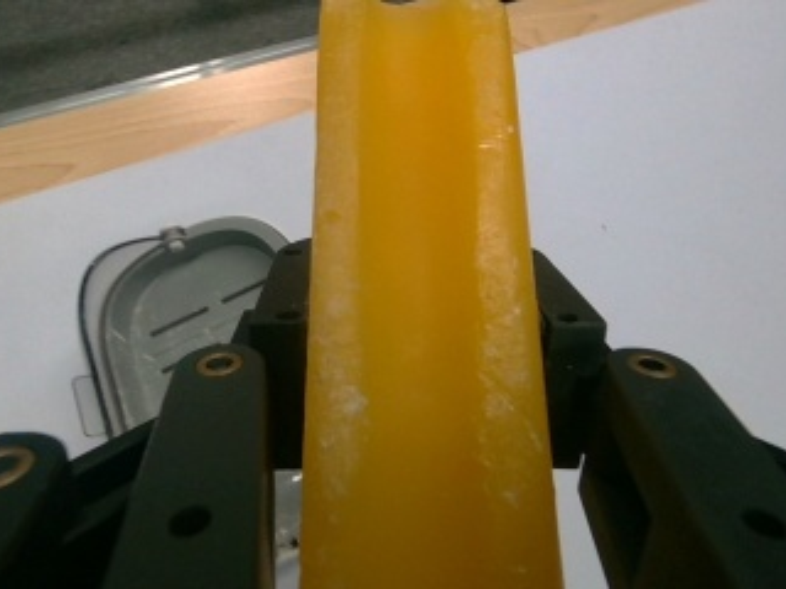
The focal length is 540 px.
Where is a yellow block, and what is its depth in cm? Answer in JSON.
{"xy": [426, 484], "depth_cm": 6.9}
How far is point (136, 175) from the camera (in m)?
0.271
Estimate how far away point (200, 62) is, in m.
1.134
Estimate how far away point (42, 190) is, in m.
0.261
